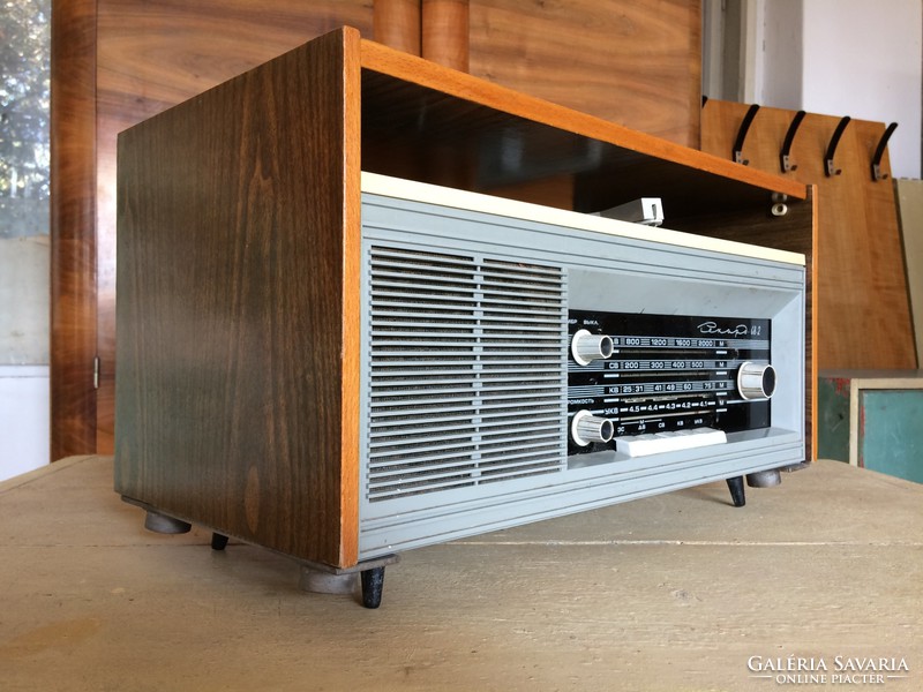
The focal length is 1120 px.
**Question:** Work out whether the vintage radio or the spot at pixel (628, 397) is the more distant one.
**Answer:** The spot at pixel (628, 397)

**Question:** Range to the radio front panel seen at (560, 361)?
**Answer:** 40.7 inches

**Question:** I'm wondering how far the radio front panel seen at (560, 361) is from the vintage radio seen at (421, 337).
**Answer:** 6.9 inches

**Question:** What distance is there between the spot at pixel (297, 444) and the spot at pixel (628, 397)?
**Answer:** 16.4 inches

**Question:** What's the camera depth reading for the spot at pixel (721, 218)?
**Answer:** 59.2 inches

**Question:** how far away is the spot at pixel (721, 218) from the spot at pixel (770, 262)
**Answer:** 8.6 inches

